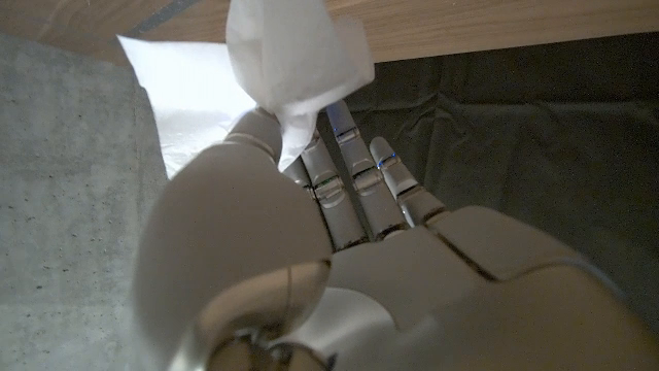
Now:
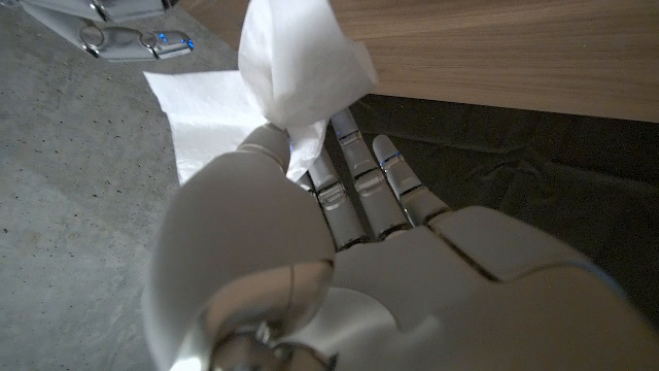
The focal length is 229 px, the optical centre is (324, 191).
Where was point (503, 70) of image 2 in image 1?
[397, 33]
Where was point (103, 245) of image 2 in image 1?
[77, 326]
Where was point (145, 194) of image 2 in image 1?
[97, 258]
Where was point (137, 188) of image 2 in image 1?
[84, 257]
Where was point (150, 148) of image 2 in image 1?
[77, 212]
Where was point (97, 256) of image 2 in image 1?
[76, 338]
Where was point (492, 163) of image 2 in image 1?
[414, 117]
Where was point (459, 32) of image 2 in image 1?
[345, 11]
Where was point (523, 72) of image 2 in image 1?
[414, 31]
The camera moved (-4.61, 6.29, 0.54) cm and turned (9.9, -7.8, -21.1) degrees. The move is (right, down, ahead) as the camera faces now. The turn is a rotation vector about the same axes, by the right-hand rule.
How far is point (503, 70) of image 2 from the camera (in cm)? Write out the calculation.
In image 1: (397, 33)
Lens distortion: small, but non-square pixels can throw off triangulation
Depth ≈ 30.9 cm
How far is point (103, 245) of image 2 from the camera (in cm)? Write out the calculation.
In image 1: (77, 326)
Lens distortion: small, but non-square pixels can throw off triangulation
Depth ≈ 78.6 cm
